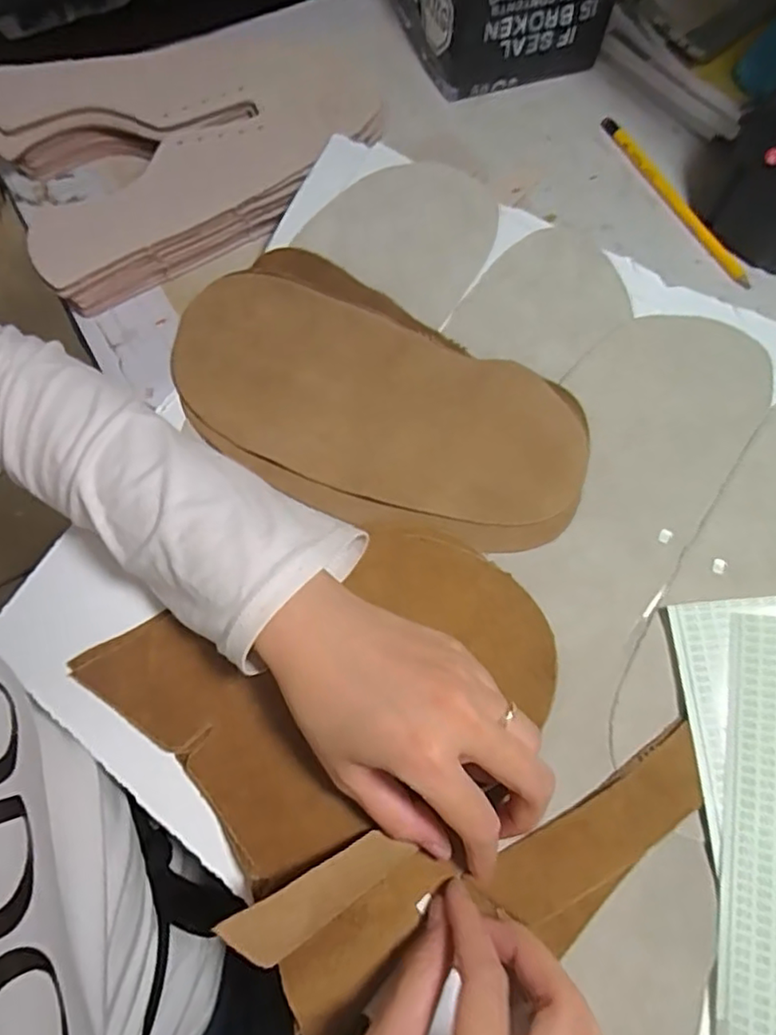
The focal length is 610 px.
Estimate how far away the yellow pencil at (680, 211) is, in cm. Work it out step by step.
Opposite edges: (602, 119), (749, 287)
Real size across the view ≈ 16.1 cm
Size in pixels = sqrt((749 - 602)^2 + (287 - 119)^2) = 223 px
Depth = focal length * real size / size in pixels = 610 * 16.1 / 223 = 44.0 cm
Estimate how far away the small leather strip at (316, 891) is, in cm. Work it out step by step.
Opposite edges: (236, 951), (412, 844)
Real size across the view ≈ 8.3 cm
Size in pixels = sqrt((412 - 236)^2 + (951 - 844)^2) = 206 px
Depth = focal length * real size / size in pixels = 610 * 8.3 / 206 = 24.6 cm
